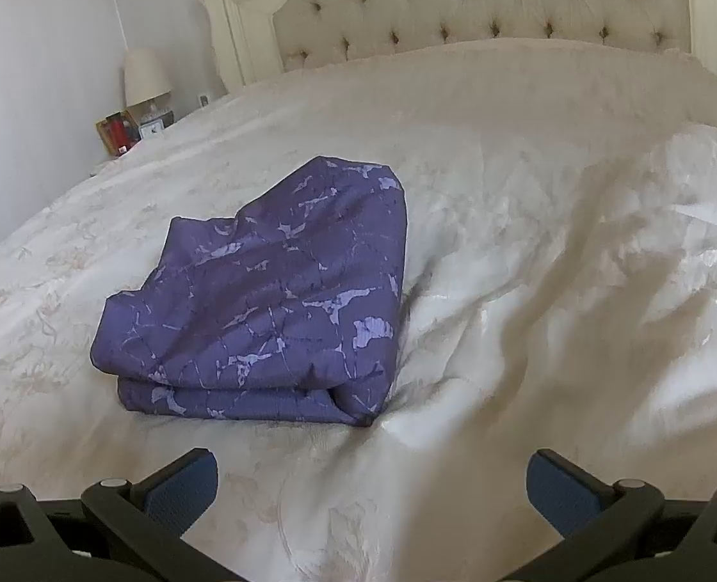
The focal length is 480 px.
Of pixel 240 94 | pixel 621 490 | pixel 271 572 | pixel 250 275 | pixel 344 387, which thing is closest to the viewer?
pixel 621 490

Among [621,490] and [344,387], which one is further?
[344,387]

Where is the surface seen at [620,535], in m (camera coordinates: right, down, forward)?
(0.042, 0.038, 0.061)

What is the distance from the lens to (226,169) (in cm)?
83.8

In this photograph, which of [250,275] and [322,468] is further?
[250,275]

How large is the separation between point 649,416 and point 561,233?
28.6 centimetres

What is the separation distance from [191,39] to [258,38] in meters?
0.363

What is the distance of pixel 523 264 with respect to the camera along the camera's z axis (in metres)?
0.406

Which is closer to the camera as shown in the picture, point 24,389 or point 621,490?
point 621,490

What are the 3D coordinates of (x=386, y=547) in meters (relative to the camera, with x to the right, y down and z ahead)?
(0.013, 0.120, 0.204)

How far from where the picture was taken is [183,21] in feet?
5.208

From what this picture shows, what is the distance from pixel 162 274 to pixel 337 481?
0.257 metres

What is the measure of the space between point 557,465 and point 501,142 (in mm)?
657

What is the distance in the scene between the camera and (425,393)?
296mm

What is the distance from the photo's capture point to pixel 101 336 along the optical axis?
0.312 m

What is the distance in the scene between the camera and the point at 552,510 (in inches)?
3.87

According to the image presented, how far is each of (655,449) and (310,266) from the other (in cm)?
27.5

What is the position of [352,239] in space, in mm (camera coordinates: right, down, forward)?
(-5, -43, 396)

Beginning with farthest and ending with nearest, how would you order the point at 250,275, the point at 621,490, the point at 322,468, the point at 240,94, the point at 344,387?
1. the point at 240,94
2. the point at 250,275
3. the point at 344,387
4. the point at 322,468
5. the point at 621,490

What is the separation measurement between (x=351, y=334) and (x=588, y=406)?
158mm

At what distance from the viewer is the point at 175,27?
161.8cm

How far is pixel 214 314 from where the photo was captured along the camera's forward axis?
34.1 centimetres

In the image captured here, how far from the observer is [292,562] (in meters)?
0.202
